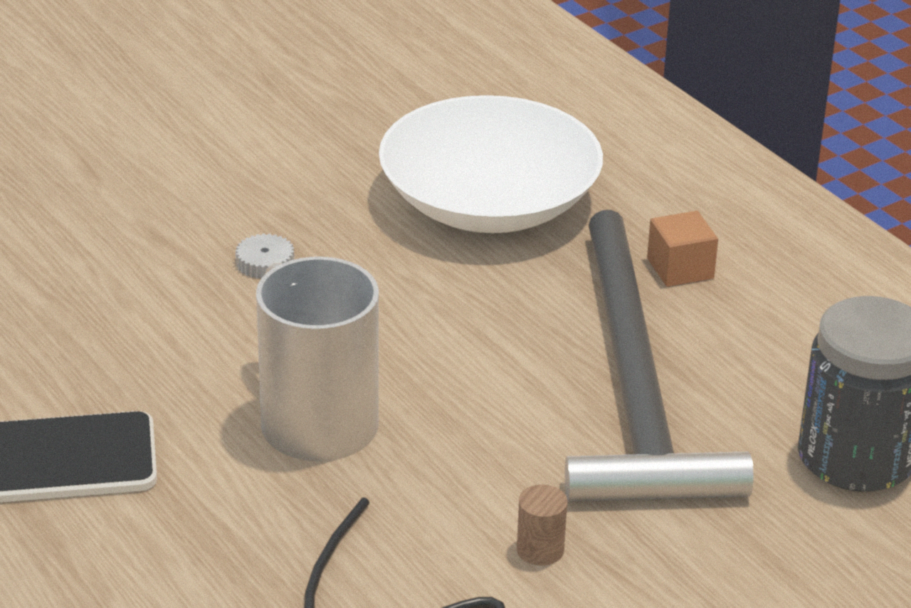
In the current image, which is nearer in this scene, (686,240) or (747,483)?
(747,483)

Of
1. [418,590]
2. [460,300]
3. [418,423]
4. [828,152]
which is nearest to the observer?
[418,590]

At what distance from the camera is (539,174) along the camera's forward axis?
1664 mm

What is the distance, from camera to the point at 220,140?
1.704m

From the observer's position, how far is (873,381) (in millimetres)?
1346

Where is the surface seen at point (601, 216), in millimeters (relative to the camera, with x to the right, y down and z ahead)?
(100, -61, 1590)

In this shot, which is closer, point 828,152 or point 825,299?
point 825,299

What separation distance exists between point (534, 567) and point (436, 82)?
54.8 cm

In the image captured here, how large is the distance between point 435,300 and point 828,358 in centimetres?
30.3

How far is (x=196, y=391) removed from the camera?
1464mm

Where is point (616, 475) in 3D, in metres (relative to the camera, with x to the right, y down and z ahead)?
(0.096, 0.102, 1.371)

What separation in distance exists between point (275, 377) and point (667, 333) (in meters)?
0.285

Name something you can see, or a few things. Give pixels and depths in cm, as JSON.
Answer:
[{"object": "cube", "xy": [682, 248], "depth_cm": 154.9}, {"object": "jar", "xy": [859, 396], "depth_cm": 135.0}]

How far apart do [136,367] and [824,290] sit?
18.33 inches

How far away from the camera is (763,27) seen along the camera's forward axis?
9.473 feet

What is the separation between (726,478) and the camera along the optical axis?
1.375 meters

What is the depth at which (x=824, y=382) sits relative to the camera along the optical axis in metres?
1.363

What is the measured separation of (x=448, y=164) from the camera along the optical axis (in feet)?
5.482
